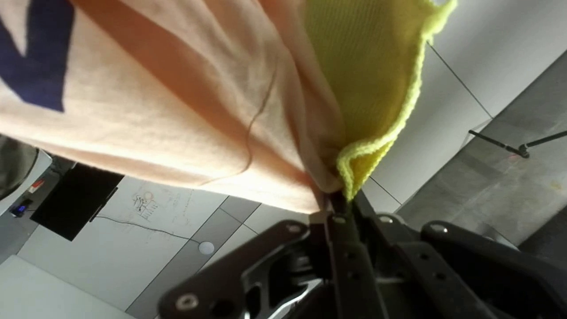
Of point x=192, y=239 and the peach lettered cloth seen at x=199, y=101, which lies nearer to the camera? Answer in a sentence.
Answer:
Looking at point x=192, y=239 and the peach lettered cloth seen at x=199, y=101, what sits nearer the lens is the peach lettered cloth seen at x=199, y=101.
